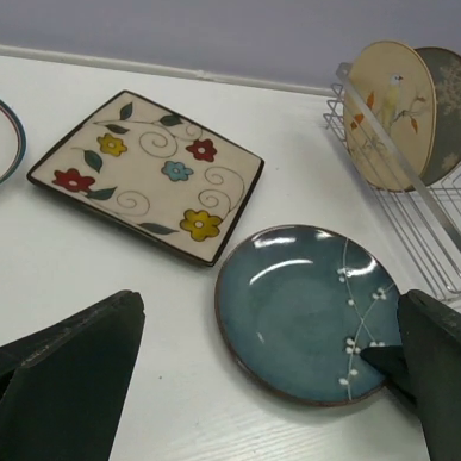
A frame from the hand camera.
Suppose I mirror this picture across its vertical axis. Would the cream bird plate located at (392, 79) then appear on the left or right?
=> left
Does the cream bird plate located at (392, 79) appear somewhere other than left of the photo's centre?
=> yes
